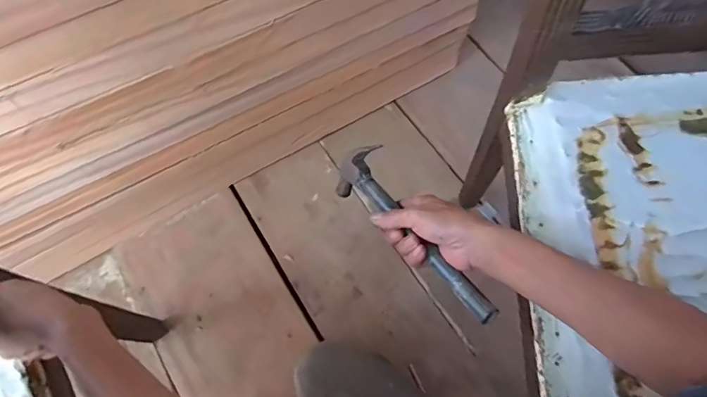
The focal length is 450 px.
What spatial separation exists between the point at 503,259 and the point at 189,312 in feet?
2.060

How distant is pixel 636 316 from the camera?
40.3 cm

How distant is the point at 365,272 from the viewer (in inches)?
35.54

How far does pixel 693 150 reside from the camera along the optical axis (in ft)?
1.693

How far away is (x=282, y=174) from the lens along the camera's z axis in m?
0.999

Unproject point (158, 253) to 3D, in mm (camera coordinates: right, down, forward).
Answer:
(-389, 110, 901)

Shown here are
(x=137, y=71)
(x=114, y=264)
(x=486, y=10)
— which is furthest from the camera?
(x=486, y=10)

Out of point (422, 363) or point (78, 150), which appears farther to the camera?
point (422, 363)

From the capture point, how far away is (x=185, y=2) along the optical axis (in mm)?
562

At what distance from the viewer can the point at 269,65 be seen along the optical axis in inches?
30.34

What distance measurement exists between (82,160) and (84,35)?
230mm

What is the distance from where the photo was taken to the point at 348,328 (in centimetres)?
84.6

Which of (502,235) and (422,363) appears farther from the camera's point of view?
(422,363)

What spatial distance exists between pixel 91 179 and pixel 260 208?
325mm

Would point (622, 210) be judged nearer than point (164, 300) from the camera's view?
Yes

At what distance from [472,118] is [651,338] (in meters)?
0.737

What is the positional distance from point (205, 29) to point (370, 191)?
12.26 inches

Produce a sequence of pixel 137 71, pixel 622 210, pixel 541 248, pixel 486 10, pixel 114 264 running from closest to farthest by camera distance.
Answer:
pixel 541 248 → pixel 622 210 → pixel 137 71 → pixel 114 264 → pixel 486 10

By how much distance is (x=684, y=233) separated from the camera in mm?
469

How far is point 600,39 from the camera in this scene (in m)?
0.506

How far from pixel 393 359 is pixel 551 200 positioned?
0.445m

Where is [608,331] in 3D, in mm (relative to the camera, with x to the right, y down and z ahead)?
(233, 122, 414)

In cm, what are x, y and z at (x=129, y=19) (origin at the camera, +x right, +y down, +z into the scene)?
(-27.3, -21.8, 55.1)
